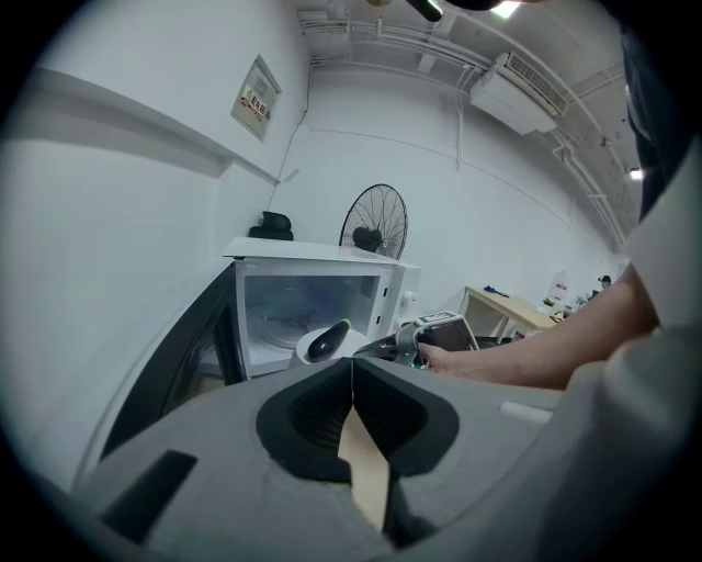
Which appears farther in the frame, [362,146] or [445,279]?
[445,279]

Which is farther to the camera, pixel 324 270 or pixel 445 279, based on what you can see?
pixel 445 279

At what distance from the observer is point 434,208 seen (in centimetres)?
157.2

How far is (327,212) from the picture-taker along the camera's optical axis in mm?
1596

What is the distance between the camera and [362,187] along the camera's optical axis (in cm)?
153.3

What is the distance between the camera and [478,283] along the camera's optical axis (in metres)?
1.777

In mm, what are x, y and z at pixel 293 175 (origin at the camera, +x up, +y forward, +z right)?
(1047, 1500, -597)

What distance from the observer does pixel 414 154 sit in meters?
1.434

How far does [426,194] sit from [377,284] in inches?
63.15

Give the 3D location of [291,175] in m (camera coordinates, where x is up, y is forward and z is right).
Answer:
(1.050, 1.500, -0.621)

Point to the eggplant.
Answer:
[326,343]

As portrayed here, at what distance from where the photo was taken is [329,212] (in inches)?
62.82

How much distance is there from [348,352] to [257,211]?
146.5 centimetres

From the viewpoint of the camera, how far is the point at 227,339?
0.576 feet

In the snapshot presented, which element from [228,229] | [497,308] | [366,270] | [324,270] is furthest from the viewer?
[497,308]

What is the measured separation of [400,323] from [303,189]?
1628 mm

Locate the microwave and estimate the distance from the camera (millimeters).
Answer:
(319, 291), 579 millimeters

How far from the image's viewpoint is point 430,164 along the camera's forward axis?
145.5 cm

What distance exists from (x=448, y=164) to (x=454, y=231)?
0.747 m
